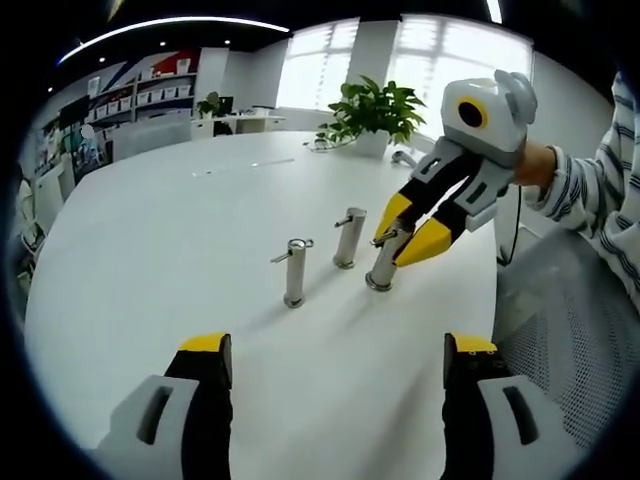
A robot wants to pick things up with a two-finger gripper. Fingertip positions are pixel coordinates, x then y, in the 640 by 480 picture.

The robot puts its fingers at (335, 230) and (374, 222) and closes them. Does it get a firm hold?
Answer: No

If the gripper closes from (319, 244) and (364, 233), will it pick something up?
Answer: Yes

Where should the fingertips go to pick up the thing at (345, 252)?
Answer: [[332, 222], [362, 255]]

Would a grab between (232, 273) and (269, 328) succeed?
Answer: No

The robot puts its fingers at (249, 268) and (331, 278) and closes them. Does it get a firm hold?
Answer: Yes

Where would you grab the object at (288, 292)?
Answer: [[270, 256], [316, 298]]

